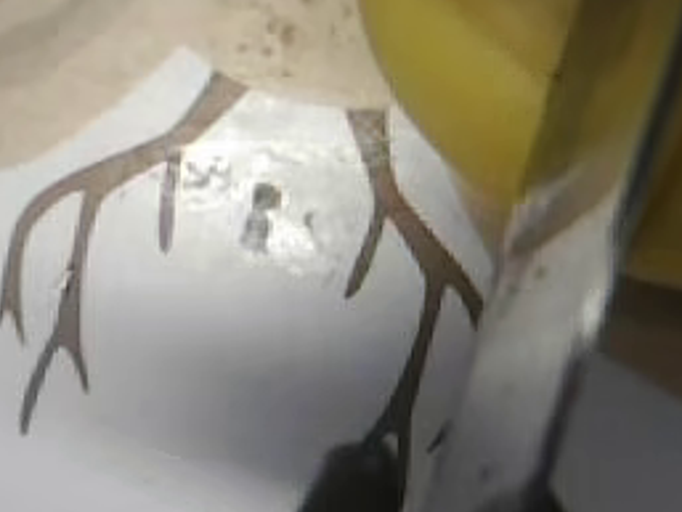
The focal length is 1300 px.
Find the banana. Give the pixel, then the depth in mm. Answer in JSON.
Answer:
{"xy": [465, 9], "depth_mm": 138}

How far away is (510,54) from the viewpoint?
137mm

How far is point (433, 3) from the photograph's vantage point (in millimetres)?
139

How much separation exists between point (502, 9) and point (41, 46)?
65 millimetres

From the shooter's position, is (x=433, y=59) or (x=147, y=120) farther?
(x=147, y=120)

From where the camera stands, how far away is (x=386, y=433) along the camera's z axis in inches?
6.85

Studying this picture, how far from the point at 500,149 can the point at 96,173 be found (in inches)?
2.29

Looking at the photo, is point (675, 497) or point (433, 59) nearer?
point (433, 59)

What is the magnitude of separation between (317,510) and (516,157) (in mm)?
52

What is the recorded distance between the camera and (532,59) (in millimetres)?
137

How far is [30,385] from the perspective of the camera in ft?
0.585

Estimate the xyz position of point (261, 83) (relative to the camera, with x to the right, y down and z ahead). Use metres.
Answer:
(-0.010, -0.022, 0.168)

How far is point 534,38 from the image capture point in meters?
0.137

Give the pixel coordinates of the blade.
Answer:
[598,141]

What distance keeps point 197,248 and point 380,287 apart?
0.081ft

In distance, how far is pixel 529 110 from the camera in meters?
0.139

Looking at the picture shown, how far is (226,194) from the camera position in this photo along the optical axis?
6.73 inches

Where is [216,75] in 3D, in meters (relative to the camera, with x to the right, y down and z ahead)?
(-0.016, -0.023, 0.168)
